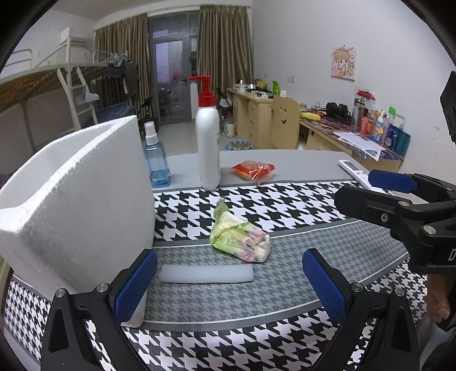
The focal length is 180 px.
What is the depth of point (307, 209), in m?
0.279
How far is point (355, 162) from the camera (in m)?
0.443
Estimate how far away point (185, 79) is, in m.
2.884
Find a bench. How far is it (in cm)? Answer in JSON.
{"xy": [299, 163], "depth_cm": 41.1}
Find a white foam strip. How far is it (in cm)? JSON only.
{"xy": [207, 274], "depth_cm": 18.3}
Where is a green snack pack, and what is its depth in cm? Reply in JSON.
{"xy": [241, 240], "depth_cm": 20.1}
